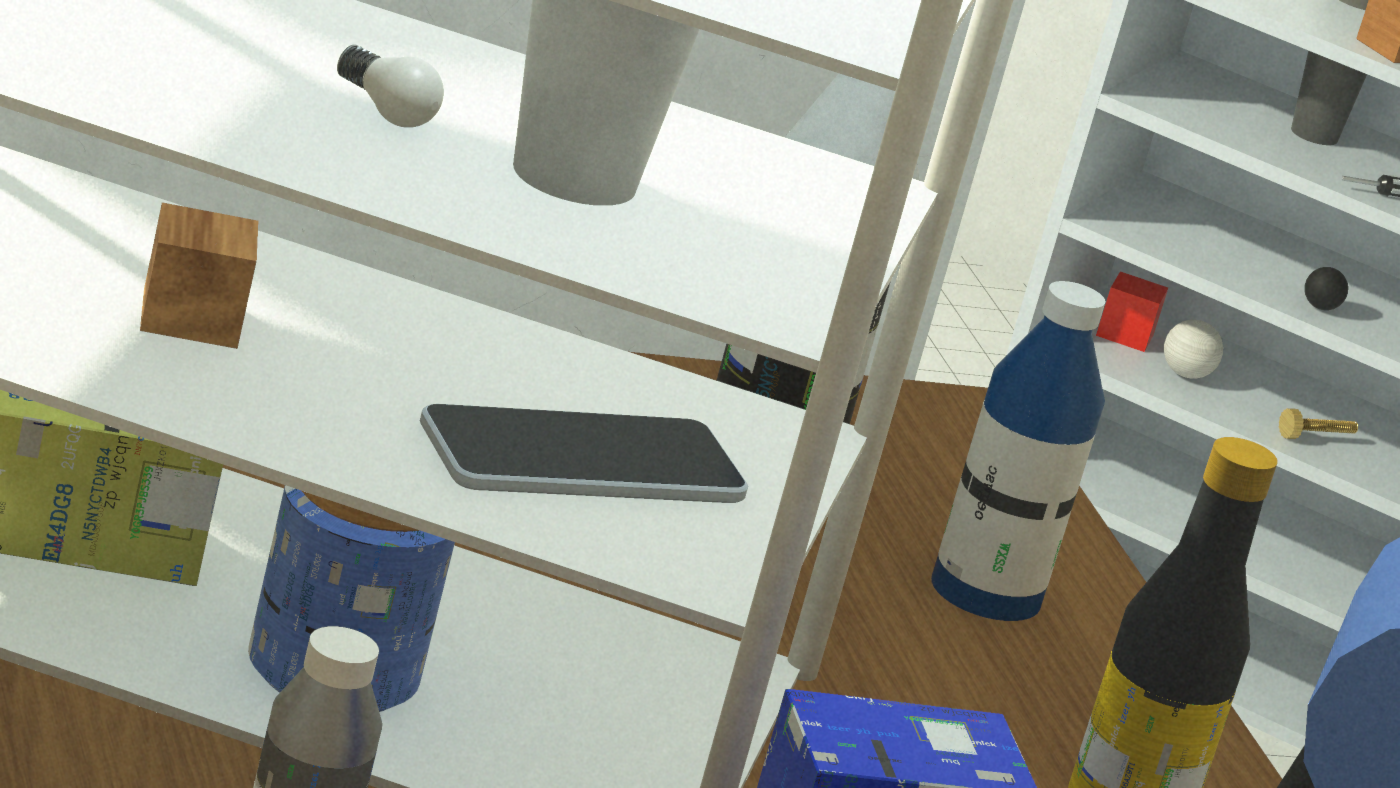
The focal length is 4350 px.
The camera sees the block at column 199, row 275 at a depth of 2.02 m.
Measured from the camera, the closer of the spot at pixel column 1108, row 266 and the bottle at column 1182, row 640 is the bottle at column 1182, row 640.
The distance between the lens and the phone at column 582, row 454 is 2.00 m.
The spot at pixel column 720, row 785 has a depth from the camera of 1.93 m.
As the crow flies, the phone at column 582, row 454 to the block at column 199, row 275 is 0.20 m.
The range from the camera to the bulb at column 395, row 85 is 1.96 m.
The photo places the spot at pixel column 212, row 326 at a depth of 2.03 m.
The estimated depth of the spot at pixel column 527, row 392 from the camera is 2.07 m.
